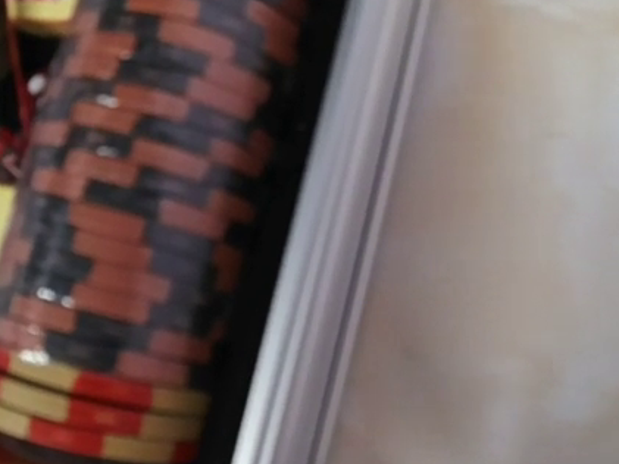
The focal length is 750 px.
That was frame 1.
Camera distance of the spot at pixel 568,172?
About 13.9 cm from the camera.
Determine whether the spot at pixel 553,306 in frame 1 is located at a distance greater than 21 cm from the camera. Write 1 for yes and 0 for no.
0
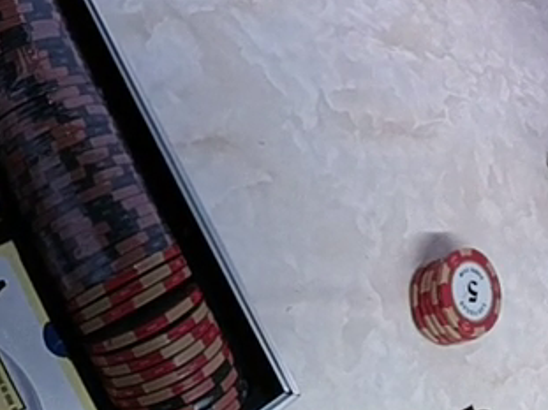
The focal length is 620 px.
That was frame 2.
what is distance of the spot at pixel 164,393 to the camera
That's 16.6 cm.
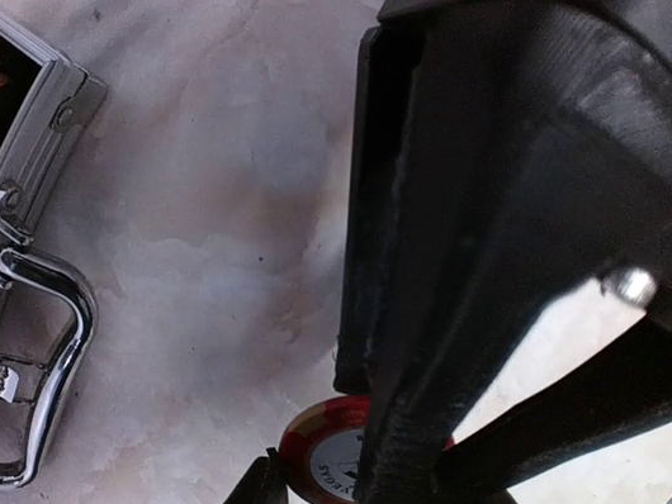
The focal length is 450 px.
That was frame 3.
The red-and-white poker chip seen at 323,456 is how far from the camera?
Roughly 8.8 cm.
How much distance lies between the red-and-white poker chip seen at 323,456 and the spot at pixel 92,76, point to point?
Best guess: 12.7 cm.
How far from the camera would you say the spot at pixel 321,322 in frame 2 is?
24.7 cm from the camera.
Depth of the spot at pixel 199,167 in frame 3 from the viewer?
Approximately 12.9 cm.
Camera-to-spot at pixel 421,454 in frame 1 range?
Depth: 13.9 cm.
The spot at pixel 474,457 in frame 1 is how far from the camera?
Somewhere near 13.6 cm.
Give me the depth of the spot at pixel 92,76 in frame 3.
Its depth is about 11.9 cm.
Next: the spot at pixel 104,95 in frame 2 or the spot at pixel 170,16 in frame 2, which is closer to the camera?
That would be the spot at pixel 104,95 in frame 2.
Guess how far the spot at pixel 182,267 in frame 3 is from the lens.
About 13.1 cm.
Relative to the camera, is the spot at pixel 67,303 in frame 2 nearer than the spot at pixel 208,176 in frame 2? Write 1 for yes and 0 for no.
1
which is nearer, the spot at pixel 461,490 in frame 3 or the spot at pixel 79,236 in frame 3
The spot at pixel 461,490 in frame 3 is the nearer one.
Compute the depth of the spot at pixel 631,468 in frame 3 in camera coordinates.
I'd estimate 13.6 cm.
